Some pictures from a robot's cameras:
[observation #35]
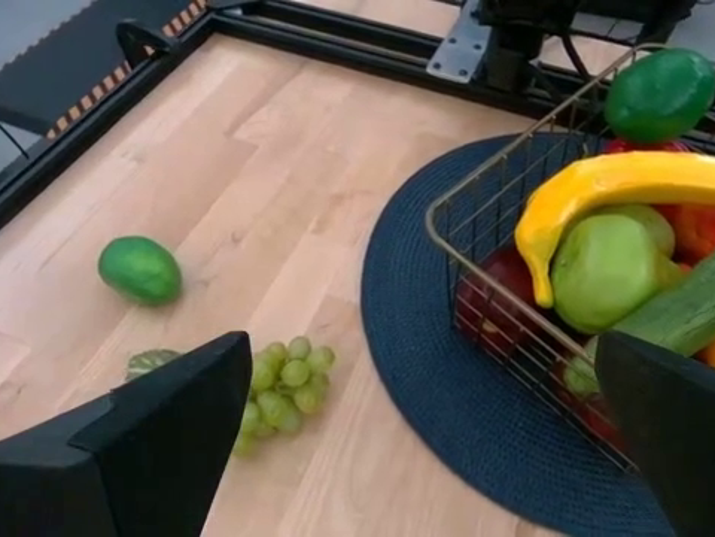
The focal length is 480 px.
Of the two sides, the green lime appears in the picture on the left.
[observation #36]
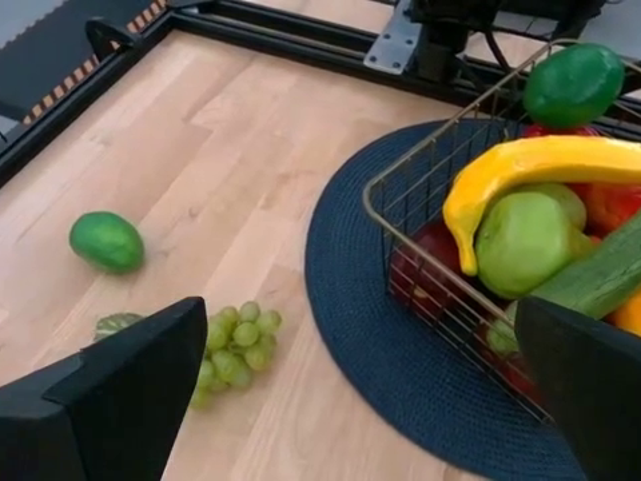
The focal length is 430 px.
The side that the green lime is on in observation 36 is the left.
